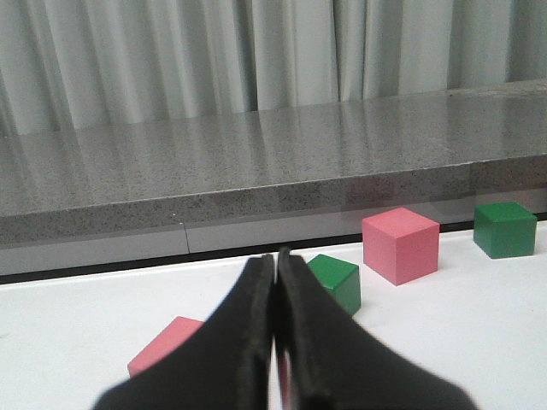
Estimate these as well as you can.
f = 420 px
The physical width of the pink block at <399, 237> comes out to 8.2 centimetres.
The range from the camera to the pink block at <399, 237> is 44.8 centimetres.
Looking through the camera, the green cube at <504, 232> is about 48.1 centimetres away.
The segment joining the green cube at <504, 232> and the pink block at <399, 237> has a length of 13.3 centimetres.
